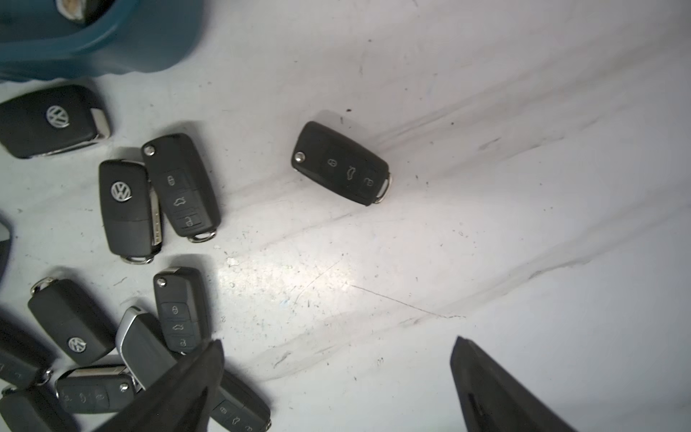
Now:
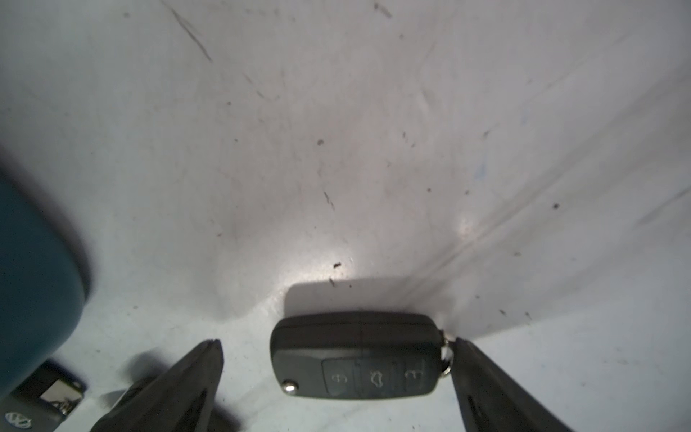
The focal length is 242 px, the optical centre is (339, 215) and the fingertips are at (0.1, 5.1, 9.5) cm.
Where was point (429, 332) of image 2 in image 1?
[383, 162]
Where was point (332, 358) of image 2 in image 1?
[334, 146]
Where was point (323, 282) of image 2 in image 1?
[338, 116]
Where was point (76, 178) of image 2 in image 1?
out of view
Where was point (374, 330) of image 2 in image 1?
[358, 147]
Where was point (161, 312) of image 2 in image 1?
[225, 95]
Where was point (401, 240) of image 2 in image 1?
[384, 110]
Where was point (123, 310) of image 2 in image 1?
[197, 81]
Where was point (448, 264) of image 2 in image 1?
[401, 134]
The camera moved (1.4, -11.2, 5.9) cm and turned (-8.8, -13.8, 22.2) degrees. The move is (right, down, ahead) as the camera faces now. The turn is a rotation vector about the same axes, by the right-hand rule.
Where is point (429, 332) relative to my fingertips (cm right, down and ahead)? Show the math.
Same point in image 1: (383, 162)
Lens distortion: small
Corrected for the turn = (383, 162) rotated by (8.8, 13.8, -22.2) degrees = (415, 90)
Parallax in y = 90 − 332 = -242 px
Pixels from centre = 90 − 215 = -125 px
Depth = (focal length × move down − pixels from centre × move ahead) ÷ parallax = (242 × (-11.2) − (-125) × 5.9) ÷ (-242) = (-2710.4 − (-737.5)) ÷ (-242) = -1972.9 ÷ (-242) = 8.2 cm
Right of the camera ≈ 3.0 cm
Down from the camera ≈ 3.7 cm
From the fingertips = (right, down, depth) − fingertips = (3.0, 3.7, 8.2) − (0.1, 5.1, 9.5) = (2.9, -1.4, -1.3) cm
Between the fingers? no
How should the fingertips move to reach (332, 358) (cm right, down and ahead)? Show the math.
Same point in image 1: (334, 146)
Lens distortion: small
Corrected for the turn = (334, 146) rotated by (8.8, 13.8, -22.2) degrees = (358, 99)
Parallax in y = 99 − 358 = -259 px
Pixels from centre = 99 − 215 = -116 px
Depth = (focal length × move down − pixels from centre × move ahead) ÷ parallax = (242 × (-11.2) − (-116) × 5.9) ÷ (-259) = (-2710.4 − (-684.4)) ÷ (-259) = -2026 ÷ (-259) = 7.8 cm
Right of the camera ≈ -0.2 cm
Down from the camera ≈ 4.3 cm
From the fingertips = (right, down, depth) − fingertips = (-0.2, 4.3, 7.8) − (0.1, 5.1, 9.5) = (-0.3, -0.8, -1.7) cm
Between the fingers? maybe
